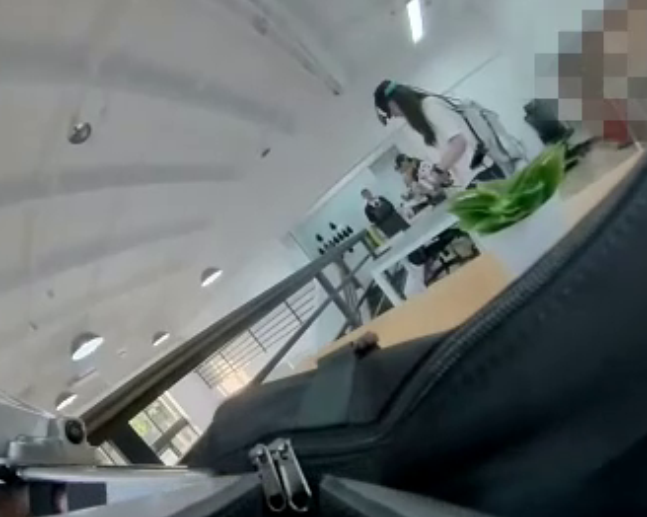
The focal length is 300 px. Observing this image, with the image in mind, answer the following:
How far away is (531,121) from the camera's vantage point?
4487 mm

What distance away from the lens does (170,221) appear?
5.423 metres

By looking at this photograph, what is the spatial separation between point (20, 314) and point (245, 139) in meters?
4.808

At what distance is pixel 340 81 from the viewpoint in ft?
17.269

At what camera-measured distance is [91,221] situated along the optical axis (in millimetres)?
3702

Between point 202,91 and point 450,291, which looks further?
point 202,91

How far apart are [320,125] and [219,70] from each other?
9.340 feet

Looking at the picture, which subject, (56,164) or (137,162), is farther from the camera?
(137,162)

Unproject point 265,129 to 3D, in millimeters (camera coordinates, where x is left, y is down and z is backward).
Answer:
(1015, -2404, -5431)

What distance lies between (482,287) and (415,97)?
166.5cm

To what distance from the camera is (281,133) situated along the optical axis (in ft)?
19.551

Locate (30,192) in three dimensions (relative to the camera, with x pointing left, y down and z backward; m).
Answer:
(3.173, -0.948, -2.486)

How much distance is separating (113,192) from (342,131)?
431.0 cm

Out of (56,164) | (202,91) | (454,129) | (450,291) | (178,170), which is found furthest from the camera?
(178,170)

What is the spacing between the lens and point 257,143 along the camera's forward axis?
221.65 inches

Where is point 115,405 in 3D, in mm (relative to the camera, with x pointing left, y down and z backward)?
(461, 305, -506)

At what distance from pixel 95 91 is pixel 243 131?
2787 mm

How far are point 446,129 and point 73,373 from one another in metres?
7.849

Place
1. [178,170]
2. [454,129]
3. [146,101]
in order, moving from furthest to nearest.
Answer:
1. [178,170]
2. [146,101]
3. [454,129]

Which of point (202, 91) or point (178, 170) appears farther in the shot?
point (178, 170)

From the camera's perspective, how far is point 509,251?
316mm

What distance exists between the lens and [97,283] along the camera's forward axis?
468.8cm

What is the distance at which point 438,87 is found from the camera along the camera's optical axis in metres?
5.064
